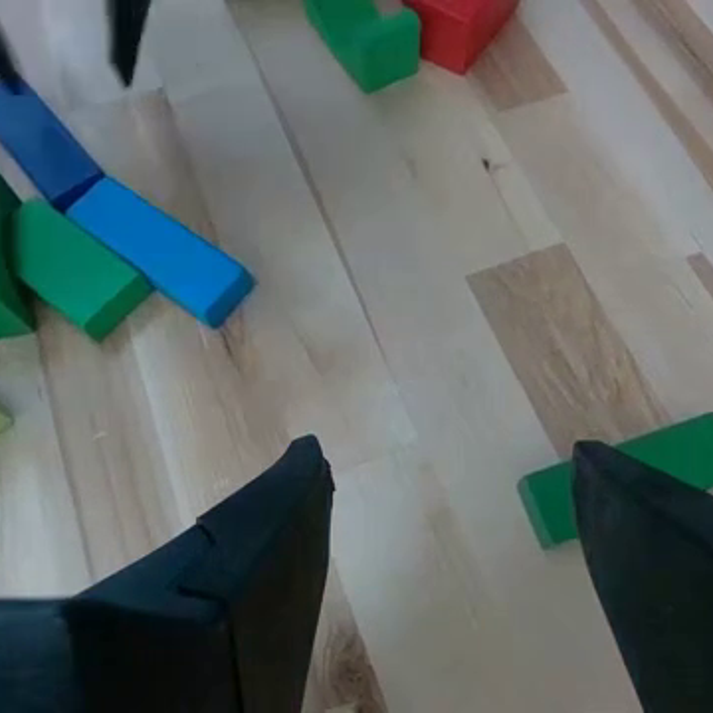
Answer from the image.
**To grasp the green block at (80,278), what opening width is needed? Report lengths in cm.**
roughly 3.0 centimeters

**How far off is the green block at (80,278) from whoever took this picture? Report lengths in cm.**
Its depth is about 23.9 centimeters.

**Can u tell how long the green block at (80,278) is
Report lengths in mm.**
About 58 millimeters.

